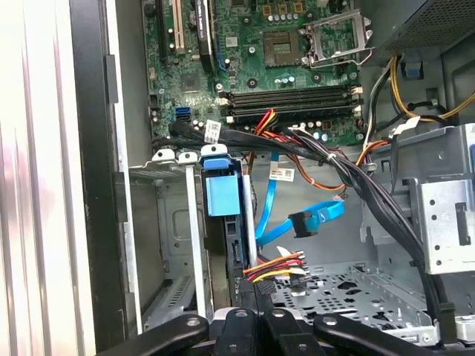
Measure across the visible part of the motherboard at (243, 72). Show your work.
True size ≈ 24.4 cm
Opposite edges: (148, 72), (358, 72)
Size in pixels = 358 - 148 = 210 px
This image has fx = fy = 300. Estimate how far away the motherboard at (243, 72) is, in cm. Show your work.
Depth = focal length · true size / size in pixels = 300 · 24.4 / 210 = 34.9 cm
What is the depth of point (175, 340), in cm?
9.7
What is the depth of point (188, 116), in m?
0.33
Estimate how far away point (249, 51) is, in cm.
34.3
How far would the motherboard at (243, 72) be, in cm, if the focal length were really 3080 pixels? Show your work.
Depth = focal length · true size / size in pixels = 3080 · 24.4 / 210 = 357.9 cm
